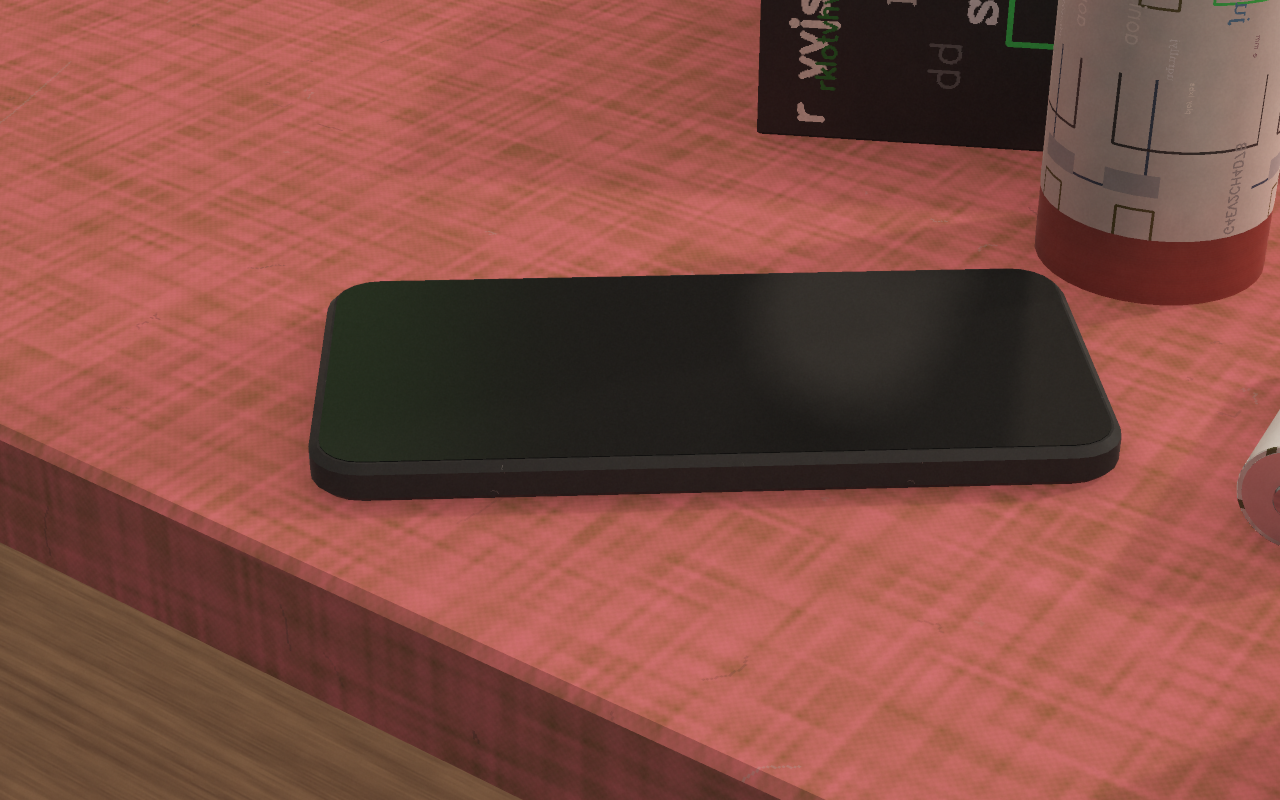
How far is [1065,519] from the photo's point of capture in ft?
1.385

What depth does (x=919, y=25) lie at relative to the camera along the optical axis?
54.3 centimetres

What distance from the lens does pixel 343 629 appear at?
0.408m

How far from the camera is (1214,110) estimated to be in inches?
18.43

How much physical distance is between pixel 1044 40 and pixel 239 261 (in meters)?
0.191

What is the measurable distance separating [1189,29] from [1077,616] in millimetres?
131

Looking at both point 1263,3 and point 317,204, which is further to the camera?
point 317,204

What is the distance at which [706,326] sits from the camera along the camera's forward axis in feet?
1.529

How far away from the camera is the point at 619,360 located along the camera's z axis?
45.4 centimetres

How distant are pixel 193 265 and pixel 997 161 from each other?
189 mm

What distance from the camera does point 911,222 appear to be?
524mm

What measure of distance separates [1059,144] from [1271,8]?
2.07 inches

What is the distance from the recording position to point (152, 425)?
0.449 m

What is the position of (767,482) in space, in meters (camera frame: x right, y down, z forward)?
(0.023, 0.015, 0.427)

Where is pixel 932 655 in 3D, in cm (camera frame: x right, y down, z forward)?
(4.9, 4.2, 38.8)

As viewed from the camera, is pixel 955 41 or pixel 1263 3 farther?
pixel 955 41

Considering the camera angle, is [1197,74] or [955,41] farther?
[955,41]
